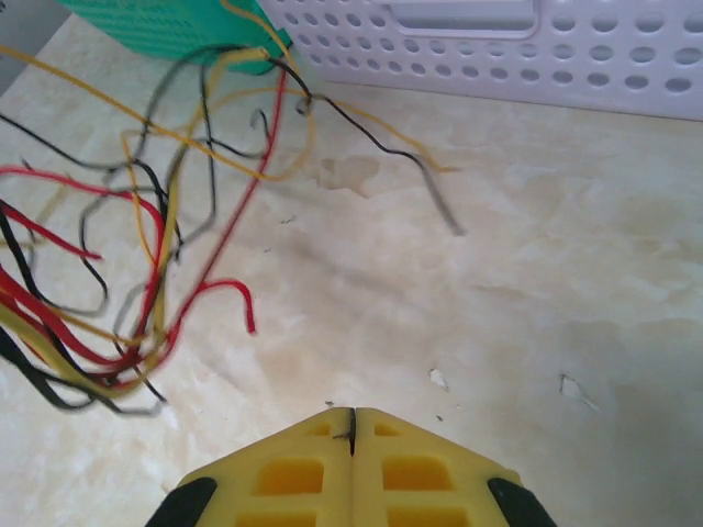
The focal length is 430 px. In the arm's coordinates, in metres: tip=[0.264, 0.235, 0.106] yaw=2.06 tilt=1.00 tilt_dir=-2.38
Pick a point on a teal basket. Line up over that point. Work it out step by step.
Teal basket: at (157, 27)
Spot straight below the gripper: (445, 462)
Error right in the image ≈ -0.164 m
Error up in the image ≈ 0.289 m
Image right, in the arm's axes = (cos(yaw), sin(yaw)) = (cos(2.06), sin(2.06)) = (-0.470, 0.883)
Image up, in the arm's axes = (-sin(yaw), cos(yaw)) = (-0.883, -0.470)
Move = error right × image right + error up × image up = -0.164 × (-0.470, 0.883) + 0.289 × (-0.883, -0.470) = (-0.178, -0.281) m
Target = tip + move = (0.264, 0.235) + (-0.178, -0.281) = (0.086, -0.046) m
Length of the move = √((-0.178)² + (-0.281)²) = 0.333 m
Lined up already (within 0.02 m)? 0.333 ≥ 0.02, so no
